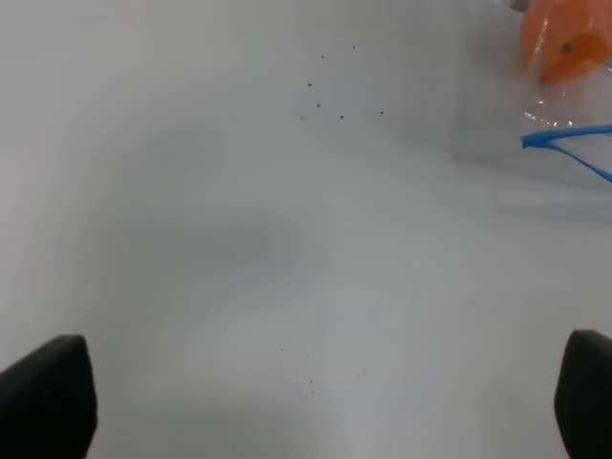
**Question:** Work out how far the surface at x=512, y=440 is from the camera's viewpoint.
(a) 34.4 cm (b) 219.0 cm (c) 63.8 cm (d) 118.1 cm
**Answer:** a

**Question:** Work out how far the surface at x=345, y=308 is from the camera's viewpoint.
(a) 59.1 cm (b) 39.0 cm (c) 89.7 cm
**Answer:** b

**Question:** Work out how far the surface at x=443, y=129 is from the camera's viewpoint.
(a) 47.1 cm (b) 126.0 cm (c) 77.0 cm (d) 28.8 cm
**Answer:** a

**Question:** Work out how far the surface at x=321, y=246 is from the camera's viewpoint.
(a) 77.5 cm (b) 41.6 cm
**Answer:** b

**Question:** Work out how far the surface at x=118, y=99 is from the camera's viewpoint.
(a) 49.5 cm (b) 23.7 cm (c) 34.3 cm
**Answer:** a

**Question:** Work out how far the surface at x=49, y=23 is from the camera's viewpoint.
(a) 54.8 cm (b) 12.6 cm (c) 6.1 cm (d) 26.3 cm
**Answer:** a

